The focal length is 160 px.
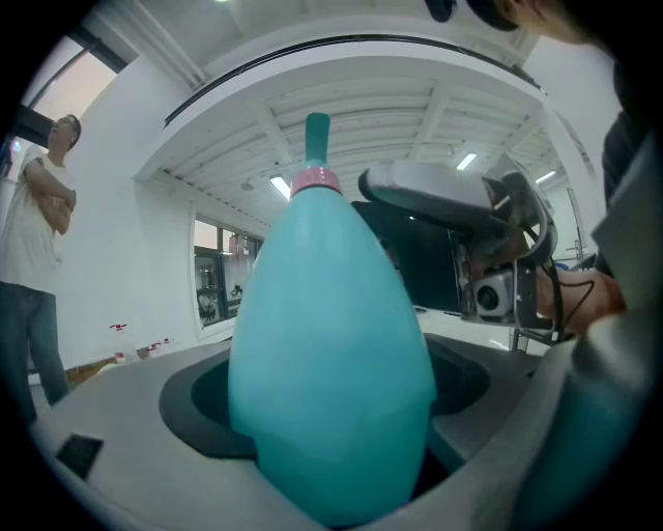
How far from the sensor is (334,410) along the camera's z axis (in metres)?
0.041

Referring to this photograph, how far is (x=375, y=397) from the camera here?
4.4 cm

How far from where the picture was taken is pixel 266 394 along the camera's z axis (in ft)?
0.146

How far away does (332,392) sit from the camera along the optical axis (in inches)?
1.74

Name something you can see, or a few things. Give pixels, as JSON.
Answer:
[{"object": "pink collar", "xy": [317, 183]}]
